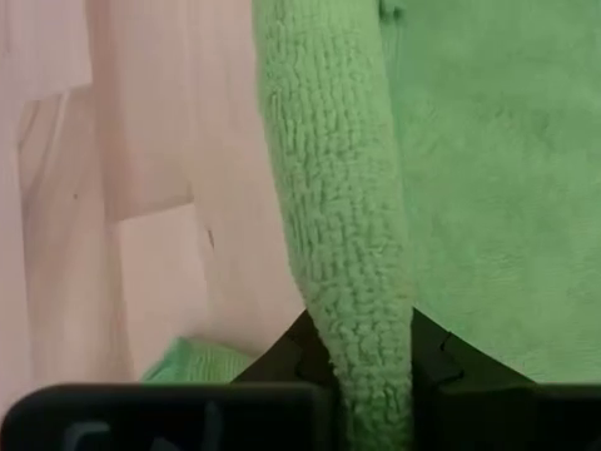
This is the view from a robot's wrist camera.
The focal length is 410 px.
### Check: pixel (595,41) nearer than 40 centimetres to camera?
yes

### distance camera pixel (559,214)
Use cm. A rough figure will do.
Roughly 16 centimetres from the viewpoint.

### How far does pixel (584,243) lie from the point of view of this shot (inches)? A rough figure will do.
It's about 6 inches away.

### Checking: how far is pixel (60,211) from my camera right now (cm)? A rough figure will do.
21 centimetres or so.

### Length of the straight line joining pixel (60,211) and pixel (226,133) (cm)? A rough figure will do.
It comes to 9 centimetres.

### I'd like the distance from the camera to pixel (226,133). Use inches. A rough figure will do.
Somewhere near 8 inches.

